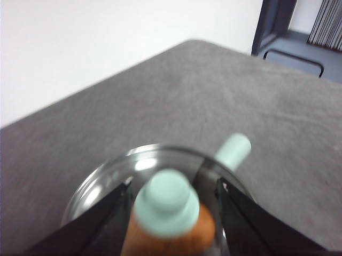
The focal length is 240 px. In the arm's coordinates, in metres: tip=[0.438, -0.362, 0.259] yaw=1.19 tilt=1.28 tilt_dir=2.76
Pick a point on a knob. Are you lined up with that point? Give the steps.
Knob: pixel (166, 205)
Where the gripper would land if lowered vertically: (175, 235)
Offset right in the picture ≈ -0.006 m
Offset up in the picture ≈ 0.010 m
Picture right, in the arm's axes = (cos(yaw), sin(yaw)) = (cos(1.19), sin(1.19)) = (0.372, 0.928)
Picture up, in the arm's axes = (-sin(yaw), cos(yaw)) = (-0.928, 0.372)
Move = offset right × picture right + offset up × picture up = -0.006 × (0.372, 0.928) + 0.010 × (-0.928, 0.372) = (-0.012, -0.002) m
New position = tip + move = (0.438, -0.362) + (-0.012, -0.002) = (0.426, -0.364) m
Distance to move = √((-0.012)² + (-0.002)²) = 0.012 m
Lined up (within 0.02 m)? 0.012 < 0.02, so yes
